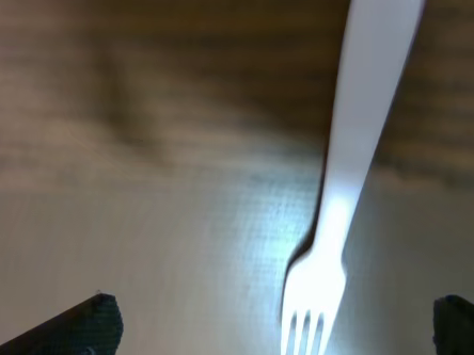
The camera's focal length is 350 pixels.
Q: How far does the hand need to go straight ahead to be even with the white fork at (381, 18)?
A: about 6.2 cm
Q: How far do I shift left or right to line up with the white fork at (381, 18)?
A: 3.9 cm to the right
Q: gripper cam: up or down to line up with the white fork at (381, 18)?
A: up
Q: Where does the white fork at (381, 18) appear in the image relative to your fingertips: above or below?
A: above
